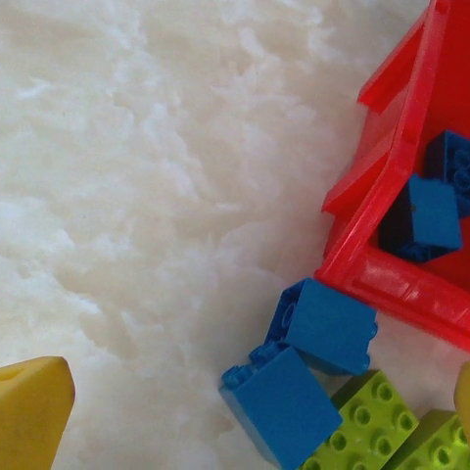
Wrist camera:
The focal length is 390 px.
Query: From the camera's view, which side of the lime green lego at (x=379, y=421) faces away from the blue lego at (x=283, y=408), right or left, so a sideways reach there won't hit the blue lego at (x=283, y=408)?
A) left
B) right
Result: B
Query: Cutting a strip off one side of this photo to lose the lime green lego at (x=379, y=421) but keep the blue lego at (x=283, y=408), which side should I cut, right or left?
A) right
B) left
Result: A
